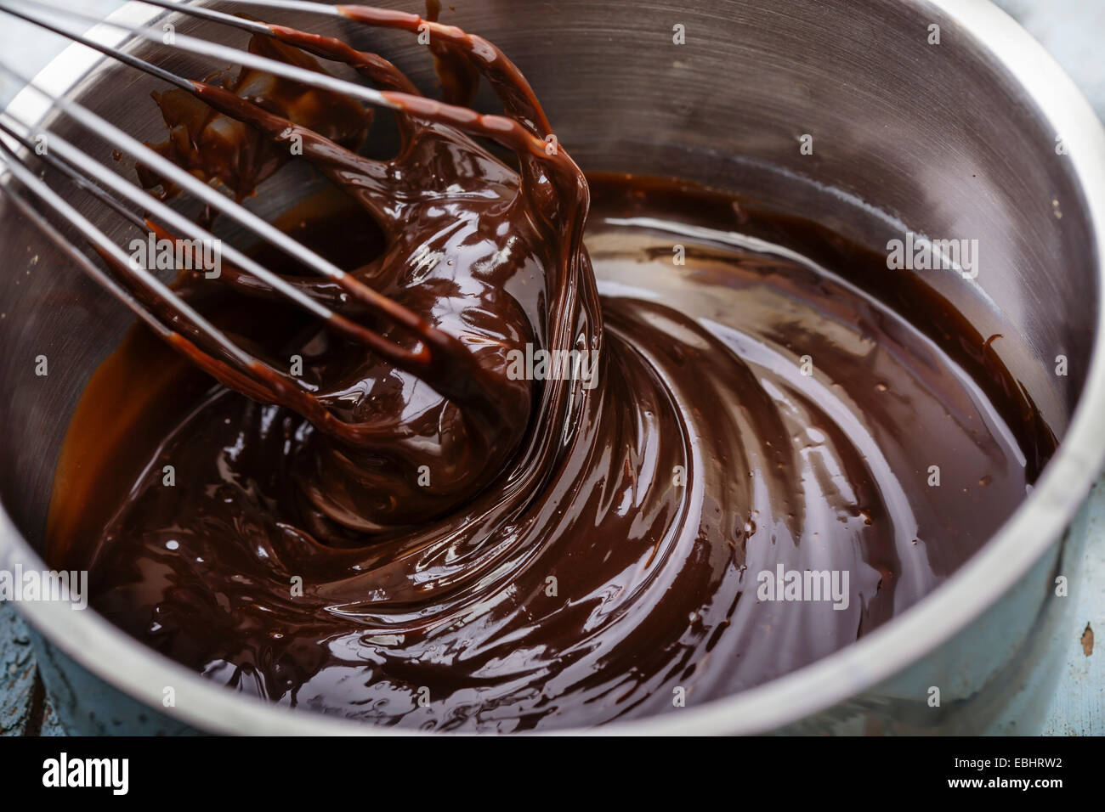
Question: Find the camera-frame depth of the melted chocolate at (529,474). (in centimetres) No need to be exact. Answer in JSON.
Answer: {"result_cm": 23}

